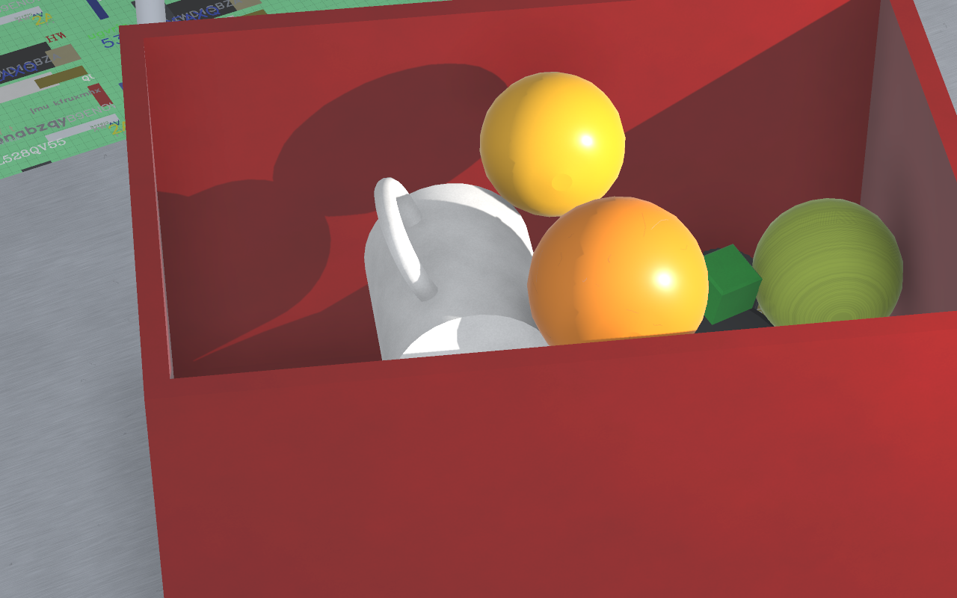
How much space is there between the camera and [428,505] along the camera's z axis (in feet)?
4.585

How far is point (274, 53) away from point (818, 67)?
0.885ft

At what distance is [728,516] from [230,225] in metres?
0.324

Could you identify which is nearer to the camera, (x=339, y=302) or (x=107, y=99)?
(x=339, y=302)

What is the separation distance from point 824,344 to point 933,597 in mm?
178

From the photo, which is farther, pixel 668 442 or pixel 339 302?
pixel 339 302

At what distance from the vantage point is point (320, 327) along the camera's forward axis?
165.6 centimetres

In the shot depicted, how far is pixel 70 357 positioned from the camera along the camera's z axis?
66.01 inches

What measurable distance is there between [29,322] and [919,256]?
1.580 feet

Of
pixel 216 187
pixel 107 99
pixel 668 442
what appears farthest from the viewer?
pixel 107 99

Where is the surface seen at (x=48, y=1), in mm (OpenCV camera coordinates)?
(-455, -314, 3388)

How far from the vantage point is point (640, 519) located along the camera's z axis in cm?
142.0

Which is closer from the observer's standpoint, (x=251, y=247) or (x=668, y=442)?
(x=668, y=442)

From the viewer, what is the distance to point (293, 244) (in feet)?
5.304

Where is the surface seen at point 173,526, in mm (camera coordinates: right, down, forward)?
(-132, 99, 1386)

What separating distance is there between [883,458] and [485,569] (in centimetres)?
18.3

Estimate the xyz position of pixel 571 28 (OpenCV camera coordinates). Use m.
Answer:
(0.045, -0.131, 1.547)

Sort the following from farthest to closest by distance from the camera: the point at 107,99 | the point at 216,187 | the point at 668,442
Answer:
the point at 107,99 > the point at 216,187 > the point at 668,442

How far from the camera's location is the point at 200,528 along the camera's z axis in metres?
1.389

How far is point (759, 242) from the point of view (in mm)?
1552

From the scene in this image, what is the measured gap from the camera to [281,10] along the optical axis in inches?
132.94

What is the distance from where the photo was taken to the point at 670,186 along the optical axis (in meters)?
1.622

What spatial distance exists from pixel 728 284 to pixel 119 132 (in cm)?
176.5
